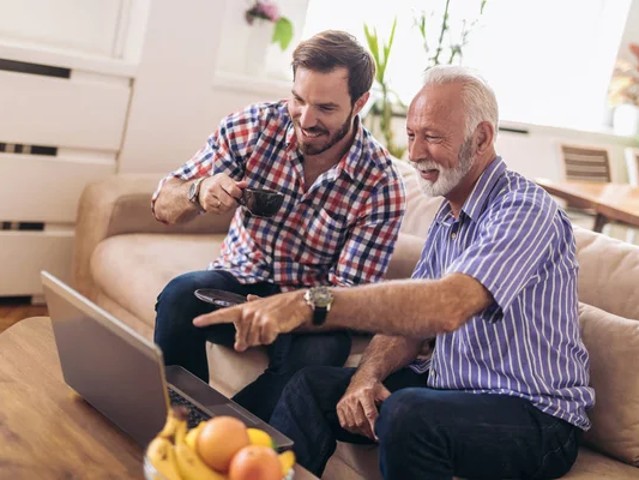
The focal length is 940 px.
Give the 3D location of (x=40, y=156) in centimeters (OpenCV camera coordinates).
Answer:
(-99, -30, 334)

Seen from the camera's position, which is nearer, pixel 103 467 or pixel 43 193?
pixel 103 467

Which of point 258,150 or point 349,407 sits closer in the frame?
point 349,407

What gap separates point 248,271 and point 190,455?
3.99 feet

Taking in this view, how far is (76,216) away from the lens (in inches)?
135

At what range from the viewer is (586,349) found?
6.57ft

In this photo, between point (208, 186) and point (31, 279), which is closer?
point (208, 186)

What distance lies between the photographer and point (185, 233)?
10.5ft

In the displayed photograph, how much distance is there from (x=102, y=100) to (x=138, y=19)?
355mm

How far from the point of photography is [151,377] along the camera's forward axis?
1.42 m

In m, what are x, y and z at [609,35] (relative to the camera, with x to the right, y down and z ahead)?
(1.77, -1.25, 5.76)

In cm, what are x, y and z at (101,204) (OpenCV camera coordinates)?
(-70, -11, 303)

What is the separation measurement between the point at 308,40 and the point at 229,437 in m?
1.33

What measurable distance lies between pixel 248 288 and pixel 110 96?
133 cm

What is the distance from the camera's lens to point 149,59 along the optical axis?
350 centimetres

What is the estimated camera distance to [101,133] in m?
3.45

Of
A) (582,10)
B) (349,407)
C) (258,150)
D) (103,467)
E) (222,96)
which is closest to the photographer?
(103,467)

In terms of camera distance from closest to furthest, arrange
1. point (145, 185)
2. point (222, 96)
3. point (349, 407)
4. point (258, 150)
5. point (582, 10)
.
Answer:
point (349, 407), point (258, 150), point (145, 185), point (222, 96), point (582, 10)

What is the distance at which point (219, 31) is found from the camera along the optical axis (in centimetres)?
365

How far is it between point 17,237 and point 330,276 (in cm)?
151

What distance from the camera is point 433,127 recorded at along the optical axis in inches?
76.7

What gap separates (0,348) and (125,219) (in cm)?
120

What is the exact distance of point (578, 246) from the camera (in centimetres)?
235
